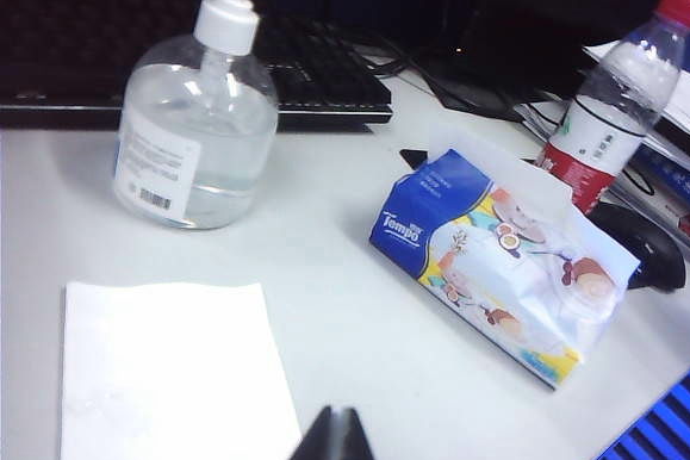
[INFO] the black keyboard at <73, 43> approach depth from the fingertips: 310 mm
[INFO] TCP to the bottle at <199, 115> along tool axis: 209 mm
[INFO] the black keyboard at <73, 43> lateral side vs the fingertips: left
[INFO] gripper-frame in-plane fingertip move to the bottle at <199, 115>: left 95 mm, then down 21 mm
